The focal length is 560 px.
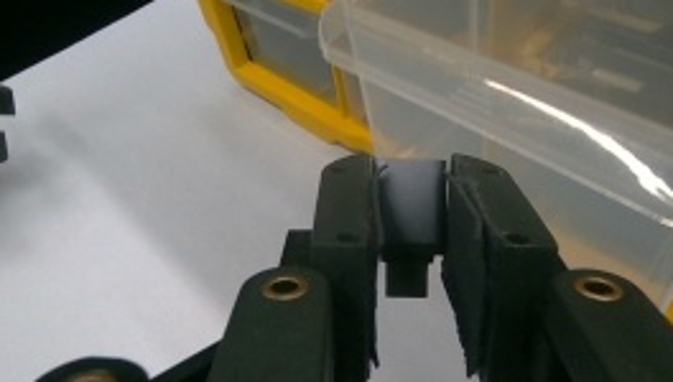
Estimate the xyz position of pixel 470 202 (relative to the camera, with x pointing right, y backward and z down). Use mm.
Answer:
(22, -90, 2)

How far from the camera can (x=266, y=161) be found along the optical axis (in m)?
0.419

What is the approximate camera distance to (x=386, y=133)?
0.215 metres

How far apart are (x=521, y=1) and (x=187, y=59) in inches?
15.59

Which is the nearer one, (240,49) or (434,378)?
(434,378)

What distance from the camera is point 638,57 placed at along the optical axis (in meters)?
0.179

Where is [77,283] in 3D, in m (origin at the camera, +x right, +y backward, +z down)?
(-0.168, -0.371, 0.061)

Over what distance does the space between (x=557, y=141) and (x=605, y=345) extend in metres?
0.073

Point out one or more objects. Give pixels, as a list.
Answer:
- clear drawer [595, 62]

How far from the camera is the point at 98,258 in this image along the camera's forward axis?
382 millimetres

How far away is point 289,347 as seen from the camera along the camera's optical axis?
62mm

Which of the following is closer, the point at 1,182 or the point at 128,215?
the point at 128,215

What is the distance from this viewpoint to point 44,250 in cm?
39.5

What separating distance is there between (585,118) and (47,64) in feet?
1.881

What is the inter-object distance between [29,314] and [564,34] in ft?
1.145

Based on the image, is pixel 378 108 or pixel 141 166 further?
pixel 141 166

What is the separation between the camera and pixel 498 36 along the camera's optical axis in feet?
0.711

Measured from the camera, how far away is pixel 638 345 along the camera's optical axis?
5.9cm
